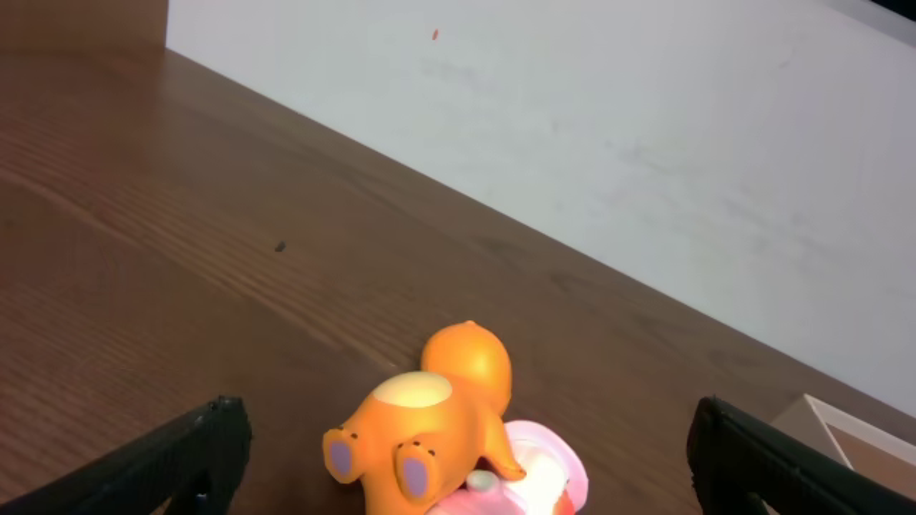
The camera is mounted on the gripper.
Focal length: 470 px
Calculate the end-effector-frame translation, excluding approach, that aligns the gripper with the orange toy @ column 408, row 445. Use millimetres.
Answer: Left 23 millimetres, down 91 millimetres
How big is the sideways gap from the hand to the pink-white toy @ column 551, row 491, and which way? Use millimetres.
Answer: Right 46 millimetres
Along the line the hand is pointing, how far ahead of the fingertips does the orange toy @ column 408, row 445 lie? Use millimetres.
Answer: About 76 millimetres
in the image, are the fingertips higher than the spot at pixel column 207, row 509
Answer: Yes
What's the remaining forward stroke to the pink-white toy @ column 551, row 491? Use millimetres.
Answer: About 89 millimetres
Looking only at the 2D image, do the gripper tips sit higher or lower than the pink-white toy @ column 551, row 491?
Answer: Higher
